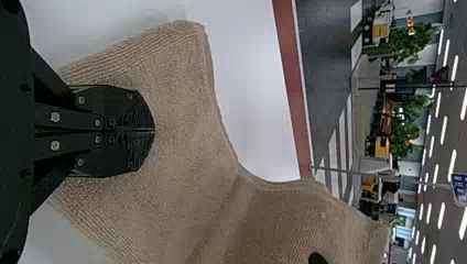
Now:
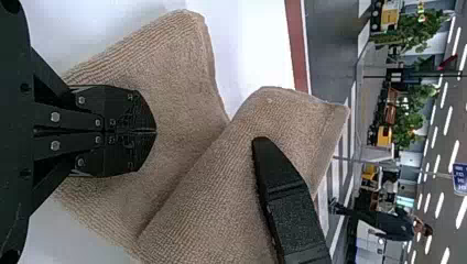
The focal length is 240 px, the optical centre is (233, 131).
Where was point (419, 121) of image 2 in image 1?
[415, 131]
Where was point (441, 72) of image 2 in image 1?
[433, 82]
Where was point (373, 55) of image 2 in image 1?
[367, 67]
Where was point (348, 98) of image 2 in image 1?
[344, 110]
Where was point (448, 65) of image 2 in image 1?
[440, 76]
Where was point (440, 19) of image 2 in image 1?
[428, 32]
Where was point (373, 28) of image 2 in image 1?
[366, 41]
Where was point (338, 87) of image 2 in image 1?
[334, 99]
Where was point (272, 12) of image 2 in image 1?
[263, 36]
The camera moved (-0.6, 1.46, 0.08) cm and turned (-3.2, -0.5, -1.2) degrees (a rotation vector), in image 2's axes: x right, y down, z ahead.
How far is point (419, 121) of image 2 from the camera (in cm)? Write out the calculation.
Match in image 1: (415, 131)
Lens distortion: small
With the camera's turn undone = (415, 131) rotated by (3.2, 0.5, 1.2) degrees = (419, 121)
Disparity in x = 419 − 419 = 0 px, too small to triangulate
Depth ≈ 943.0 cm
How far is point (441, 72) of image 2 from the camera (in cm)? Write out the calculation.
Match in image 1: (433, 82)
Lens distortion: small
With the camera's turn undone = (433, 82) rotated by (3.2, 0.5, 1.2) degrees = (440, 72)
Disparity in x = 440 − 441 = -1 px, too small to triangulate
Depth ≈ 510.6 cm
